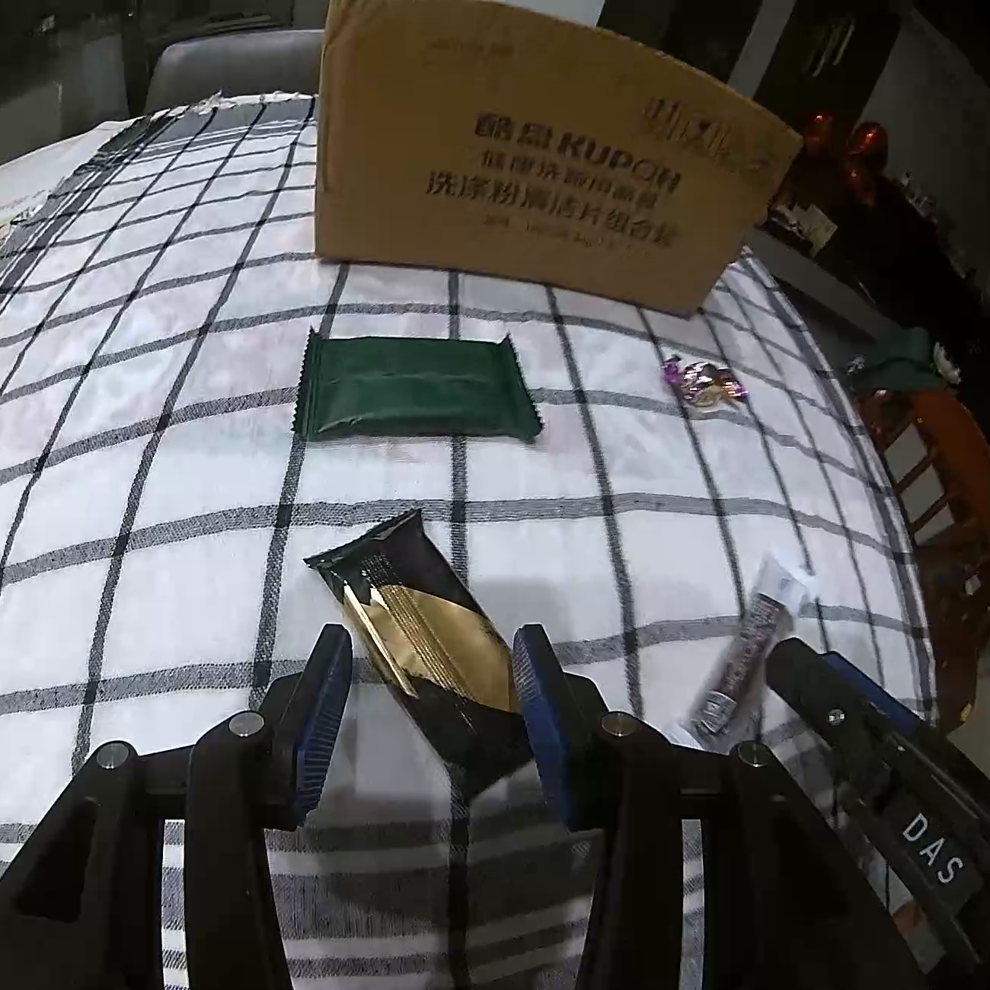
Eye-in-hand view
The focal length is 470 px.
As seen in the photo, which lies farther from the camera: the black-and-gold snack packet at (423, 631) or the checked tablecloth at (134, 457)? The checked tablecloth.
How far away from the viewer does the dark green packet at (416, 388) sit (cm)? 17.2 cm.
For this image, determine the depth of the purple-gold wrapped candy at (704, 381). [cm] 20.1 cm.
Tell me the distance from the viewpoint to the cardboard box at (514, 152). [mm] 159 mm.
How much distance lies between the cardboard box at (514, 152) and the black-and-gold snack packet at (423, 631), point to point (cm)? 20.0 cm.
